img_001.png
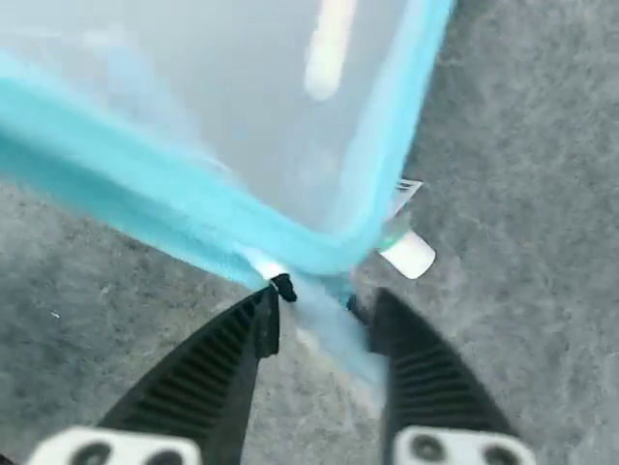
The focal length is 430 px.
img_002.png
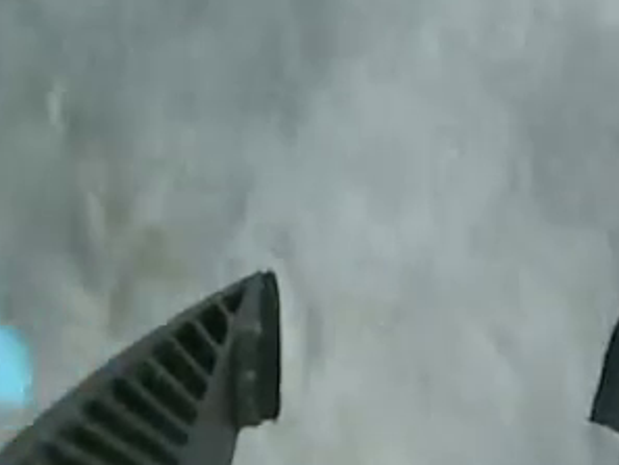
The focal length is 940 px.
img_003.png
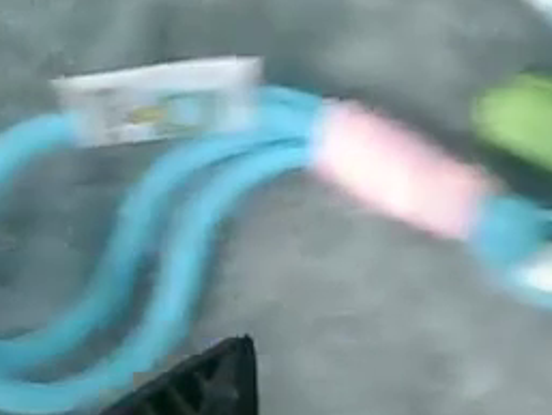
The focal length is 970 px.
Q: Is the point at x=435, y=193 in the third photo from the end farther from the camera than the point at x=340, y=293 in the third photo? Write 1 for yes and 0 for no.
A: 1
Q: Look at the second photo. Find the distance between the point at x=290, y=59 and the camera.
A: 25.9 cm
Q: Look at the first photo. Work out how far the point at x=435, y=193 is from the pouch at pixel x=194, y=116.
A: 12.9 cm
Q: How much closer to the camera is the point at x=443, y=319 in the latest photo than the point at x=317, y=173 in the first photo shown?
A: 4.3 cm
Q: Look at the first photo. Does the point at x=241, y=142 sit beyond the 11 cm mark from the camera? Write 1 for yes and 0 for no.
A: 1
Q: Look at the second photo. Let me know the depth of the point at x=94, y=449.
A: 10.0 cm
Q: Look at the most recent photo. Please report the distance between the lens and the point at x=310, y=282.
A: 18.7 cm
